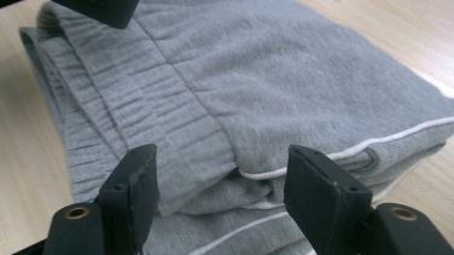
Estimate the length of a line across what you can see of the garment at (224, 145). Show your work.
Physical size ≈ 19.2 cm
Opposite edges: (65, 145), (443, 145)
Size in the image = 443 − 65 = 378 px
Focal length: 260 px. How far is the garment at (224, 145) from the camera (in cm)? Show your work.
Distance = focal length × physical size ÷ size in the image = 260 × 19.2 ÷ 378 = 13.2 cm
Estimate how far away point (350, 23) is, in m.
0.221
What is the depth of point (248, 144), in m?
0.114
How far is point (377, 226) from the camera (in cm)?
6.3
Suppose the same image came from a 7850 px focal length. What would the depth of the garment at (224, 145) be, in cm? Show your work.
Distance = focal length × physical size ÷ size in the image = 7850 × 19.2 ÷ 378 = 398.7 cm
